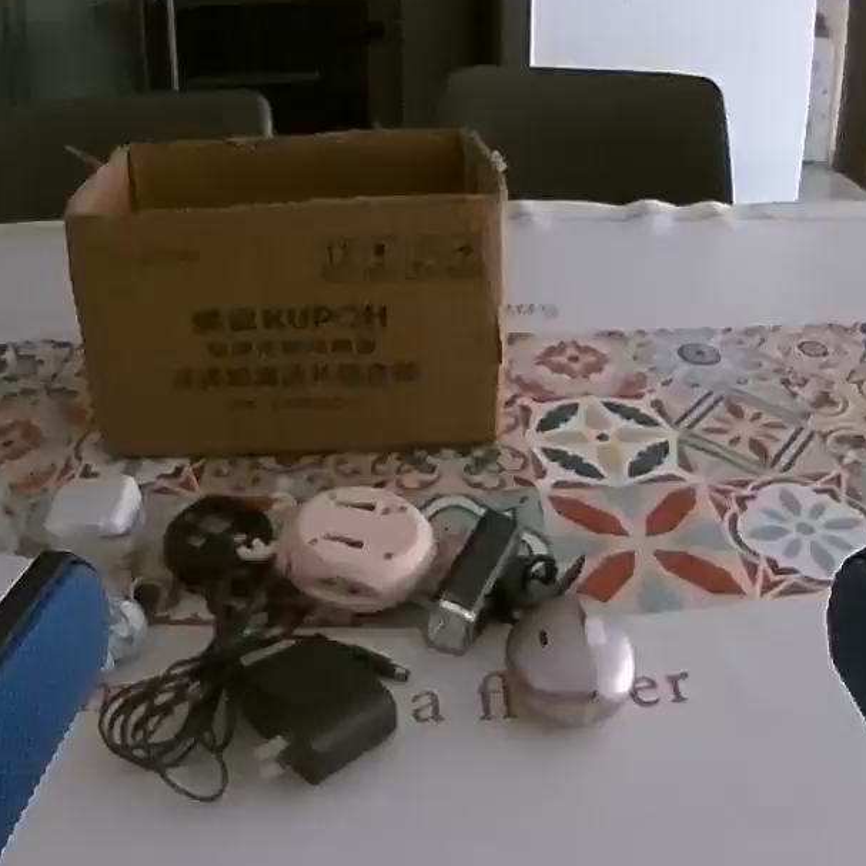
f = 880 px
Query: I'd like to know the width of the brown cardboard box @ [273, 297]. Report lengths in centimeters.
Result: About 22.6 cm
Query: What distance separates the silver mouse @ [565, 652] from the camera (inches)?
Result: About 12.7 in
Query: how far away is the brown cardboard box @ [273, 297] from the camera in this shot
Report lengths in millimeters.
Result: About 447 mm
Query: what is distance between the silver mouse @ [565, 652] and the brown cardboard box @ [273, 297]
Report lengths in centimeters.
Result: About 23.2 cm
